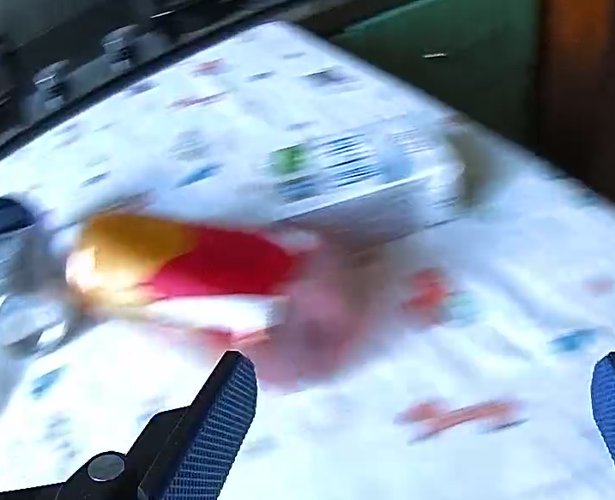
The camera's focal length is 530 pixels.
Point (x=155, y=41) or point (x=169, y=203), which one's closer? Reply in plain English.
Point (x=169, y=203), I think.
Point (x=1, y=271) or point (x=590, y=122), farther from camera? Reply in plain English.
I'd go with point (x=590, y=122).
Give the depth of point (x=39, y=149) relative to the camera. Answer in mm. Reply in plain English.
It's 500 mm away.
Who is nearer to the camera, point (x=69, y=316) or point (x=334, y=346)? Reply in plain English.
Point (x=334, y=346), it seems.
Could you tell me how far apart point (x=39, y=149) and point (x=69, y=316) really are (mm)? Reply in plain English.
Estimated: 278 mm.
